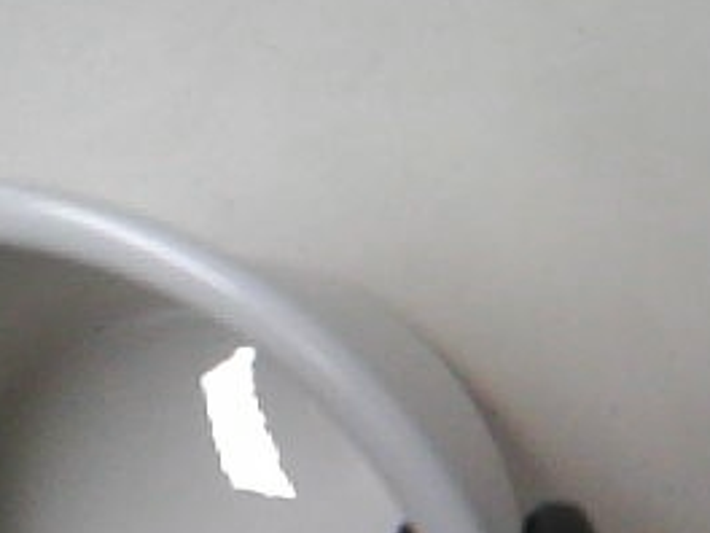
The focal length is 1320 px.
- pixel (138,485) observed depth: 17.8 centimeters
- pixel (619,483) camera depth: 18.8 centimeters
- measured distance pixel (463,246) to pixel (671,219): 3.1 centimeters
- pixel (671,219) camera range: 19.1 centimeters
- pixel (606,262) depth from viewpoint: 19.1 centimeters
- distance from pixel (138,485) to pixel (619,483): 6.7 centimeters
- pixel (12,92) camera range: 20.0 centimeters
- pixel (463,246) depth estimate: 19.3 centimeters
